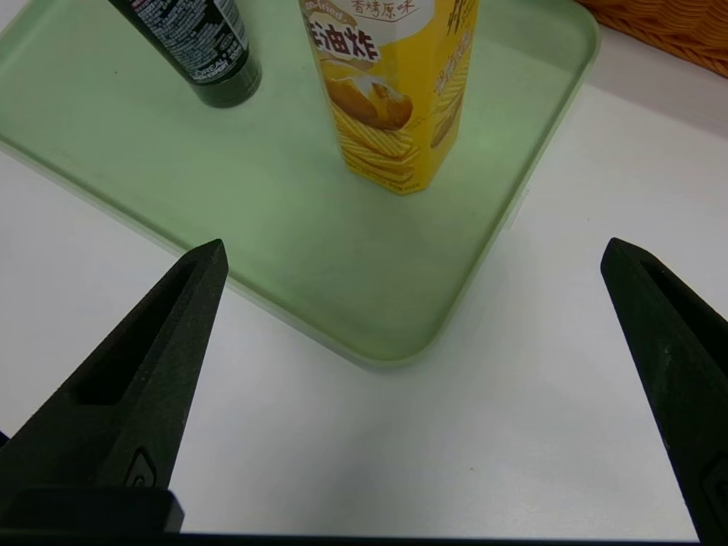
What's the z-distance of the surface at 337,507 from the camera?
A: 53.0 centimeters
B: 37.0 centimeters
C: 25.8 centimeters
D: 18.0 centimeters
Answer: C
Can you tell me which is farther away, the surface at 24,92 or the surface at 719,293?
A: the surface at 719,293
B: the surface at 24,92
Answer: B
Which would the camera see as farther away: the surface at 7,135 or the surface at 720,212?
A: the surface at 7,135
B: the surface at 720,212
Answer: A
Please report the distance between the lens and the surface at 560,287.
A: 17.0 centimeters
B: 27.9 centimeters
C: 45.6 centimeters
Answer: B
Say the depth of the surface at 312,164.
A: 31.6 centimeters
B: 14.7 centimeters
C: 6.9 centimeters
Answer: A
